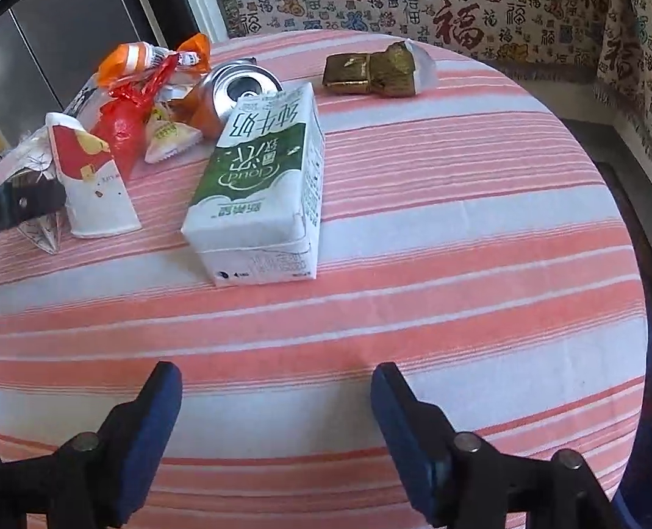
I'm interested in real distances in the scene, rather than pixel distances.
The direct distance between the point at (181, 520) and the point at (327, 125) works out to 9 inches.
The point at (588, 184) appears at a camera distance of 7 inches.
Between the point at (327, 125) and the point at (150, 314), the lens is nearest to the point at (150, 314).
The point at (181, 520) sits 4 inches from the camera.
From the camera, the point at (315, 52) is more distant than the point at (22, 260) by 5 inches.
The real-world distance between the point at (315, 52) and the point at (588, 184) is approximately 11 inches.
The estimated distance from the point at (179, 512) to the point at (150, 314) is 4 inches.
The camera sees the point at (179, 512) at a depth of 4 inches.
